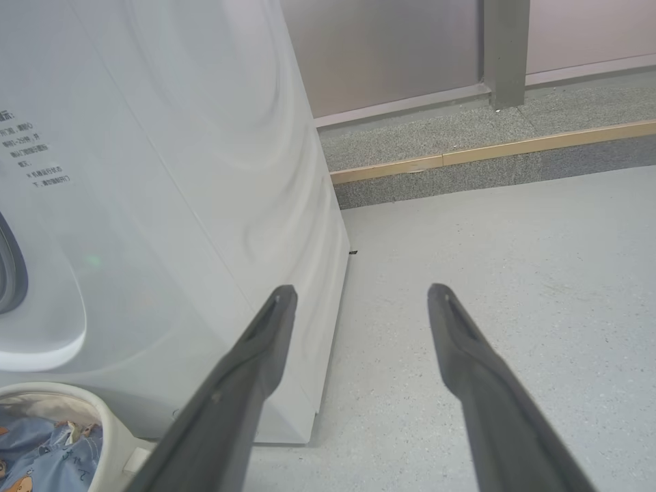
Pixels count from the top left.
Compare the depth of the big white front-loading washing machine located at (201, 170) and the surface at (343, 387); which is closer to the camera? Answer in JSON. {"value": "big white front-loading washing machine located at (201, 170)"}
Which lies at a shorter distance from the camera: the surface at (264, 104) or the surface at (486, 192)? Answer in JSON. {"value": "surface at (264, 104)"}
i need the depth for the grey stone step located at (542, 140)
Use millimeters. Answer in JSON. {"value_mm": 762}
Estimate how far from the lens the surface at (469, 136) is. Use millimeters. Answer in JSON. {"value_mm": 871}
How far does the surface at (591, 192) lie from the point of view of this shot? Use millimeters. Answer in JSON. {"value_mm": 726}
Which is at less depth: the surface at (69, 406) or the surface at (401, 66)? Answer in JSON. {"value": "surface at (69, 406)"}
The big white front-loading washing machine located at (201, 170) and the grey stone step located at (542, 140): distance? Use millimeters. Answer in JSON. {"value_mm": 802}
